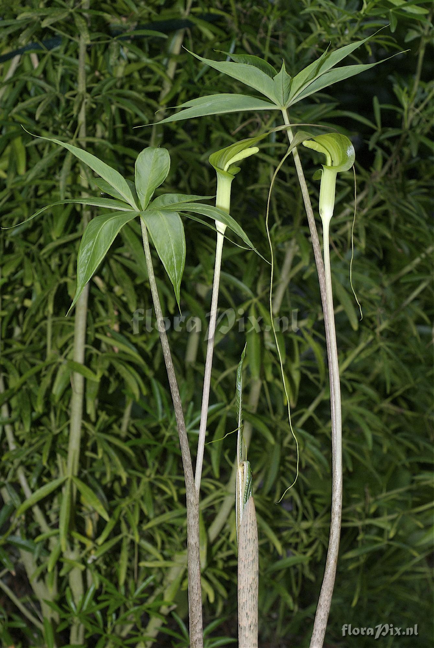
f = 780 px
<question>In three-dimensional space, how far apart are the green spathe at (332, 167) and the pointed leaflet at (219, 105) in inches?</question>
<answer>The distance from the green spathe at (332, 167) to the pointed leaflet at (219, 105) is 6.0 inches.</answer>
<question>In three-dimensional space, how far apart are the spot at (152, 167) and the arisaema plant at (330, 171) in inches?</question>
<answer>The distance from the spot at (152, 167) to the arisaema plant at (330, 171) is 8.3 inches.</answer>
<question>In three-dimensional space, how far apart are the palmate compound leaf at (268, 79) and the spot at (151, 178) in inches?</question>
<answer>The distance from the palmate compound leaf at (268, 79) to the spot at (151, 178) is 7.1 inches.</answer>
